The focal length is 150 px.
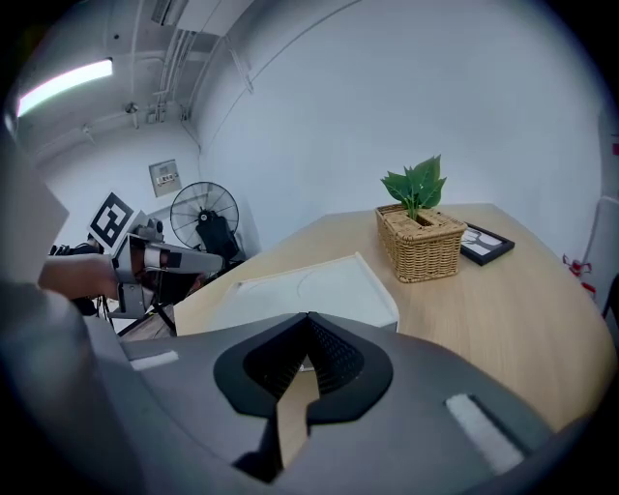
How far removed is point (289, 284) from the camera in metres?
0.231

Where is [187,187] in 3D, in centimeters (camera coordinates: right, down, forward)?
(-137.1, -61.6, 127.3)

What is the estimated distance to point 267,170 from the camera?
1.221m

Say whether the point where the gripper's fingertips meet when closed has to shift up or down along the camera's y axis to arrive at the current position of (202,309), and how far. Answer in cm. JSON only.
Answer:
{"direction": "down", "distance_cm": 13.3}

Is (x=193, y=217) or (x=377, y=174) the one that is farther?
(x=193, y=217)

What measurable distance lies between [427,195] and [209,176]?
275.9 centimetres

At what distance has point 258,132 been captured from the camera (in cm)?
109.2

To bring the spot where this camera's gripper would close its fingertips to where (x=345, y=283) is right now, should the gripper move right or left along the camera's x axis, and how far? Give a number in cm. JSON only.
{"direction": "right", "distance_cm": 5.5}

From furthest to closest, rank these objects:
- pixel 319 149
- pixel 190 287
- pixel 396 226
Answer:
1. pixel 319 149
2. pixel 396 226
3. pixel 190 287

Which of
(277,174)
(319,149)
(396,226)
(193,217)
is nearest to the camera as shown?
(396,226)

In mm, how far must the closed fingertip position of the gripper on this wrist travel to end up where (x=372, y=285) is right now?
108

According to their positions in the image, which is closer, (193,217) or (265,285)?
(265,285)

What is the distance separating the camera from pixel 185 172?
1.848m

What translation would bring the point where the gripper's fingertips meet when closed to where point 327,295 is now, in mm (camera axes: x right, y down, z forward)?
(29, 17, 80)

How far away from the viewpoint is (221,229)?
1807 mm

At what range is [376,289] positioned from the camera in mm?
163

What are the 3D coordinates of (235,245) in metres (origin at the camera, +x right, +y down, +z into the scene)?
(-1.139, 0.036, 2.059)

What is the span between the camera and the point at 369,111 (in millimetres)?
594

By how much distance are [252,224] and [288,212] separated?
690 millimetres

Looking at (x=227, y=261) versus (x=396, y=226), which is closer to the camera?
(x=396, y=226)

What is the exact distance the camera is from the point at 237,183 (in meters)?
1.578

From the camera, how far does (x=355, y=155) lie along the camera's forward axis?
0.759 meters

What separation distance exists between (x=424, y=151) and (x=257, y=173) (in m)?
1.345

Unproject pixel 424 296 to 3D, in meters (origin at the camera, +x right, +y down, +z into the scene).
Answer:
(0.194, 0.092, 0.206)

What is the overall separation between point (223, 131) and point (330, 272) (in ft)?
6.907

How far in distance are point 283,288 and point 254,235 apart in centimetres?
173.0

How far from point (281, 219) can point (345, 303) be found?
50.70 inches
